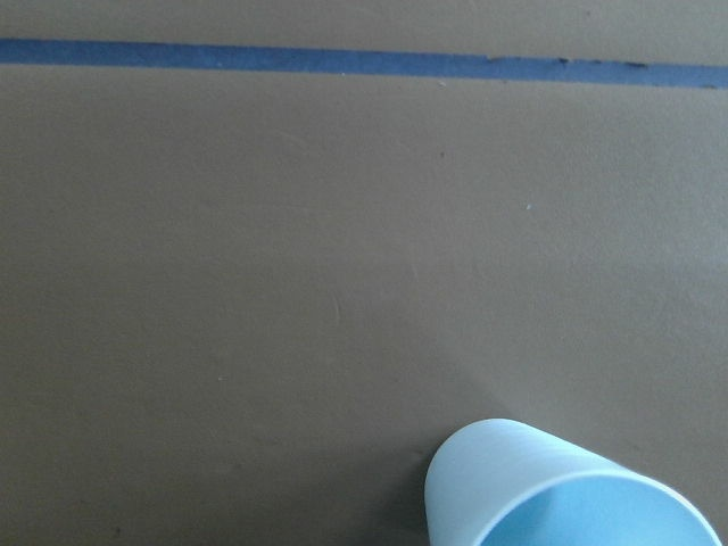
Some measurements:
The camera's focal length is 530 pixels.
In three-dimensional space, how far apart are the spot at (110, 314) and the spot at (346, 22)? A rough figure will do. 15 centimetres.
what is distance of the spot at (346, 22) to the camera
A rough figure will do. 21 centimetres.
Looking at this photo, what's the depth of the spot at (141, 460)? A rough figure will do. 21 centimetres.
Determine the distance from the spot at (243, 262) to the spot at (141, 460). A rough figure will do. 9 centimetres.
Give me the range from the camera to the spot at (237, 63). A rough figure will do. 21 centimetres.
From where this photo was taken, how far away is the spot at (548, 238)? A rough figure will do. 22 centimetres.
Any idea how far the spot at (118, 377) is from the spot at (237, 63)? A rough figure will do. 13 centimetres.
